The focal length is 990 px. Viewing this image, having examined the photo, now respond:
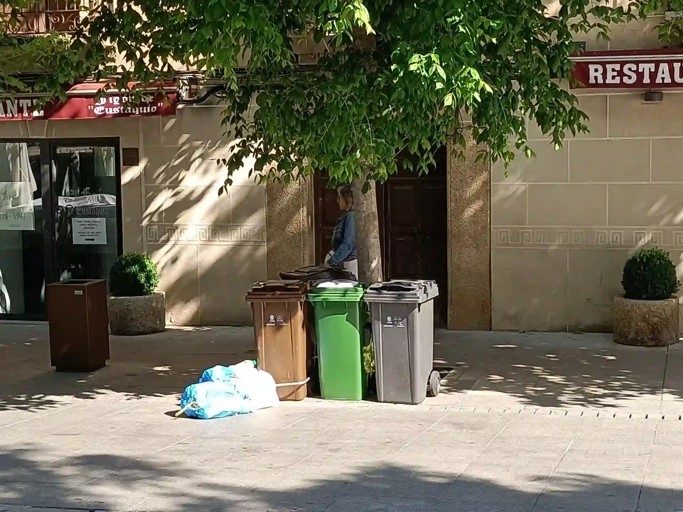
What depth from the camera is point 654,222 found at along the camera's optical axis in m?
11.3

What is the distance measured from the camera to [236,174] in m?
12.6

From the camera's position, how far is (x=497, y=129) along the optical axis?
8.23m

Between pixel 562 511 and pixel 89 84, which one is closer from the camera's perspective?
pixel 562 511

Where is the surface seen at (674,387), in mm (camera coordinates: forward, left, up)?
(8938, -3016, -1191)

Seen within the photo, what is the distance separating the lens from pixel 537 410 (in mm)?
8172

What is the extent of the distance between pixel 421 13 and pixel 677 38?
451 cm

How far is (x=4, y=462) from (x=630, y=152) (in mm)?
7621

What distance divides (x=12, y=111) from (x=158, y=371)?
446 cm

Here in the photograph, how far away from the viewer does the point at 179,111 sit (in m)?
12.7

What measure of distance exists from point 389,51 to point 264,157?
167 centimetres

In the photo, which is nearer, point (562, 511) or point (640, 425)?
point (562, 511)

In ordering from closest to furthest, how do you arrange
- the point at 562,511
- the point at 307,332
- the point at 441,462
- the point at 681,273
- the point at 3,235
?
the point at 562,511 → the point at 441,462 → the point at 307,332 → the point at 681,273 → the point at 3,235

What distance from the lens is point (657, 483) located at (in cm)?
609

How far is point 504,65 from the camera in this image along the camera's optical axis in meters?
8.40

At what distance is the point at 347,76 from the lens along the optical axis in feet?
27.1

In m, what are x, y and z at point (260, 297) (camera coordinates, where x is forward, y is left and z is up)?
(8.54, 0.70, -0.36)

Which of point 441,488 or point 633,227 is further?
point 633,227

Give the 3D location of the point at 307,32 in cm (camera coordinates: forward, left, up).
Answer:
(906, 32, 206)

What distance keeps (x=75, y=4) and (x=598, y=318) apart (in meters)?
7.02

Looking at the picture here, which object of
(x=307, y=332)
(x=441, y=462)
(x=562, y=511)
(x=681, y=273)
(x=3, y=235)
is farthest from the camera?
(x=3, y=235)

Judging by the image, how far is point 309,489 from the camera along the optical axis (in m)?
6.12

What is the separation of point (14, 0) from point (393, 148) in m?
4.22
